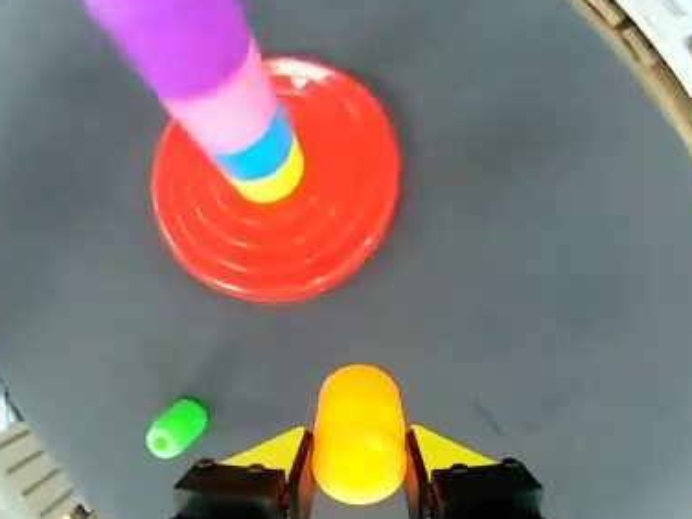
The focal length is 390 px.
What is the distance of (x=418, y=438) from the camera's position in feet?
0.33

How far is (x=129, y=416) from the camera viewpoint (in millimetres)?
258

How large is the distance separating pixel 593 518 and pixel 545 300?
229 mm

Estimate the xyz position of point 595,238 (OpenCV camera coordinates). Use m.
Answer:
(0.198, -0.021, 0.265)

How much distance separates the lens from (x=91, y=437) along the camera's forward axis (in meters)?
0.26

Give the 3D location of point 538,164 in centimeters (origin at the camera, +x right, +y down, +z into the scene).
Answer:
(14.6, -7.6, 26.8)

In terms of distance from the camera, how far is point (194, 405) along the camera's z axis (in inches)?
9.92

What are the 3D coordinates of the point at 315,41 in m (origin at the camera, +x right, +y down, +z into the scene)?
(-0.026, -0.172, 0.272)

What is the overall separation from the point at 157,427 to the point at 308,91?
24.0 cm

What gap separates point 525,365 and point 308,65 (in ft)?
0.88

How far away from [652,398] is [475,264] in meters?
0.22

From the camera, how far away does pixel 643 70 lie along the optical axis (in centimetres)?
99.6

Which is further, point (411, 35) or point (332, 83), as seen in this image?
point (411, 35)

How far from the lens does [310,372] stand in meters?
0.26

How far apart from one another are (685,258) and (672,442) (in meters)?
0.19

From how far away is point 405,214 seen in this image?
266 mm

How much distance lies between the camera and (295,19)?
0.895 feet

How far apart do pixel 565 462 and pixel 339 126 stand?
319 mm

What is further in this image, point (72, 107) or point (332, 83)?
point (72, 107)

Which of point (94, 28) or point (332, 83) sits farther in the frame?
point (94, 28)

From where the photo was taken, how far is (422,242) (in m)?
0.27
